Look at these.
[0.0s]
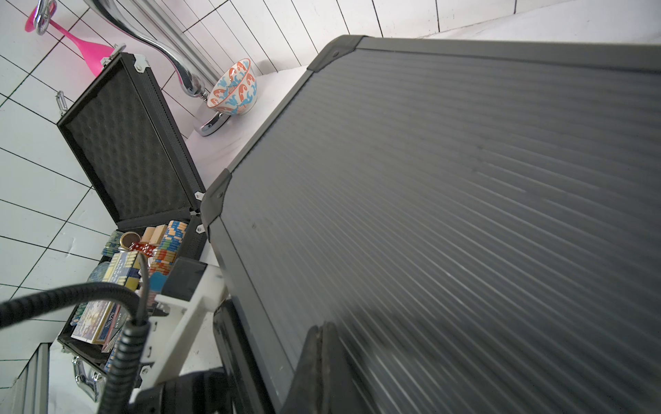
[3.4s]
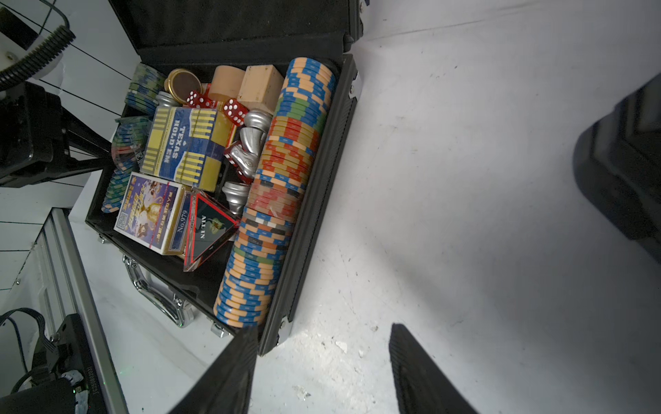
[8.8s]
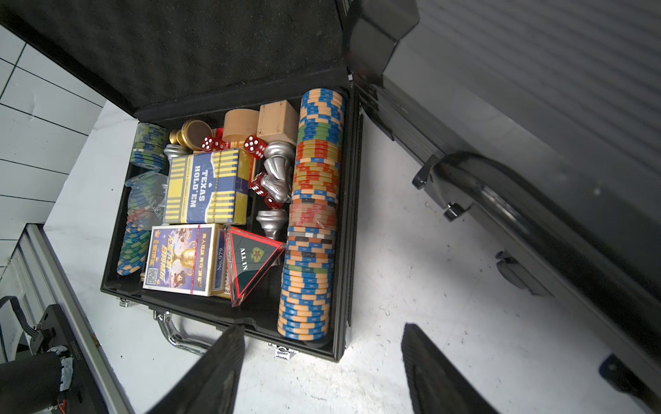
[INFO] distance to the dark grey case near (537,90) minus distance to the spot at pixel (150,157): -18.7cm.
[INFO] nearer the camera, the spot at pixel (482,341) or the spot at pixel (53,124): The spot at pixel (482,341).
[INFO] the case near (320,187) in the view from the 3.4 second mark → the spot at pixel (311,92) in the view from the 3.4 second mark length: 6.4cm.
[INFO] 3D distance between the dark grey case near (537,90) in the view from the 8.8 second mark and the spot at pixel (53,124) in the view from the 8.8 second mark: 64.9cm.
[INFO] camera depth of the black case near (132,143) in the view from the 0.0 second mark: 37.7cm.
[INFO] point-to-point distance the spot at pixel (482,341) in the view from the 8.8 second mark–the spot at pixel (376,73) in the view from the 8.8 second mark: 17.9cm.
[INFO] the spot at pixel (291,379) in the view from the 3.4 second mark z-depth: 17.5cm.
